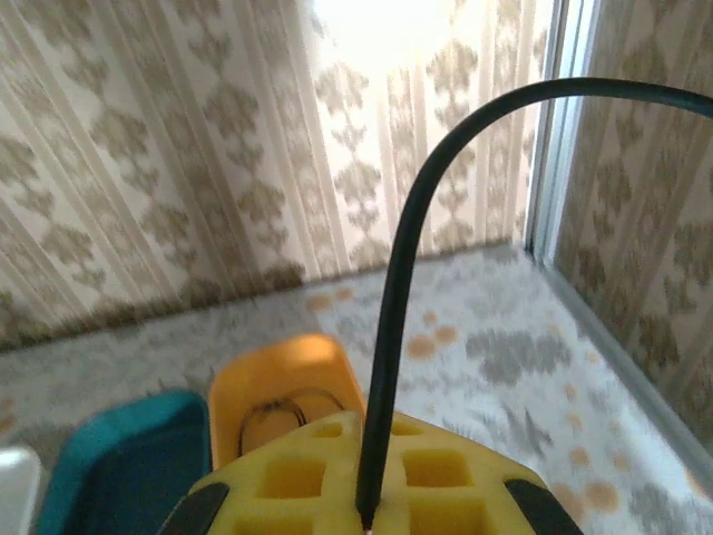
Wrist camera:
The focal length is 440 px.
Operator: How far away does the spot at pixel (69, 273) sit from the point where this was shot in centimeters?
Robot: 64.0
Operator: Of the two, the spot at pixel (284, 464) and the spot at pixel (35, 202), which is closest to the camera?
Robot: spot at pixel (284, 464)
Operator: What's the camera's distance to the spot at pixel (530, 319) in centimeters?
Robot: 59.5
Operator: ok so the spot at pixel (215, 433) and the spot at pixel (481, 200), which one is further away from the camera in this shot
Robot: spot at pixel (481, 200)
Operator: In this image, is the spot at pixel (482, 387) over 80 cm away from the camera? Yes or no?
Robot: No
